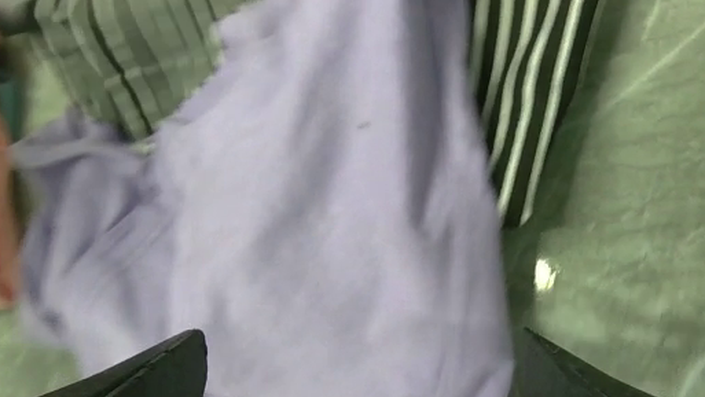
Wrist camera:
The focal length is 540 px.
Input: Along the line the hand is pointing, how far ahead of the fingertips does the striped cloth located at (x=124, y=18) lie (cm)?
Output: 17.7 centimeters
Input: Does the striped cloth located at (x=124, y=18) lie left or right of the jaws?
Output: left
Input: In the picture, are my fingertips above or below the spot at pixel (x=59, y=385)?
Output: above
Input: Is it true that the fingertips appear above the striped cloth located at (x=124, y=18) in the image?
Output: no
